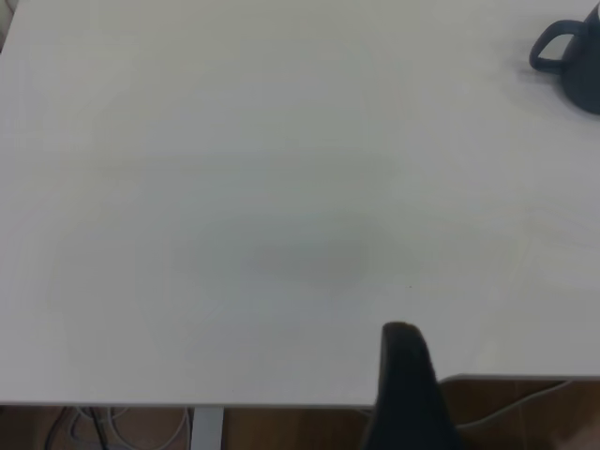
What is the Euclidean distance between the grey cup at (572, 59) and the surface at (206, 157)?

35.9cm or so.

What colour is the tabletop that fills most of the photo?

The tabletop is white.

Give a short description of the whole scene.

The photo looks down on a mostly bare, pale table with a dark mug partly visible in the top right corner. A dark gripper finger reaches in from the bottom edge, and below the table's near edge there is a brown floor with some cables.

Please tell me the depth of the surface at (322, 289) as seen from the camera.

I'd estimate 48.8cm.

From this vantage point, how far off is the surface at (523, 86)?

Somewhere near 58.1cm.

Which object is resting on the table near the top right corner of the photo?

A dark mug, partly cut off by the edge of the photo, is on the table there.

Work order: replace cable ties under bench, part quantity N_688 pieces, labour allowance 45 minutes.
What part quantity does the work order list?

The work order lists a part quantity of N_688 pieces.

